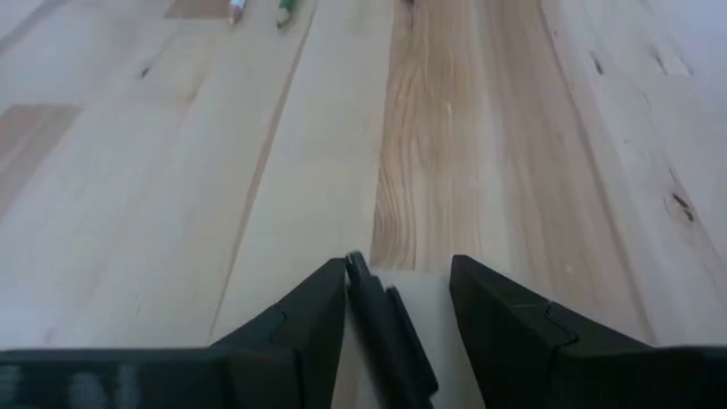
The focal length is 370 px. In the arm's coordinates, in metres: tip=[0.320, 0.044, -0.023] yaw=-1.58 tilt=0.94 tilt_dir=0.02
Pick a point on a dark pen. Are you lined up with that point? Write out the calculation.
Dark pen: at (381, 312)
Going straight down, the gripper lands at: (400, 272)
Gap right in the image: about -0.006 m
Gap up in the image: about -0.014 m
Image right, in the arm's axes = (cos(yaw), sin(yaw)) = (cos(-1.58), sin(-1.58)) = (-0.009, -1.000)
Image up, in the arm's axes = (-sin(yaw), cos(yaw)) = (1.000, -0.009)
Move = gap right * image right + gap up * image up = -0.006 * (-0.009, -1.000) + (-0.014) * (1.000, -0.009) = (-0.014, 0.006) m
Goal = tip + move = (0.320, 0.044) + (-0.014, 0.006) = (0.306, 0.050) m
Length of the move = sqrt((-0.014)^2 + 0.006^2) = 0.015 m
Lined up (within 0.02 m)? 0.015 < 0.02, so yes
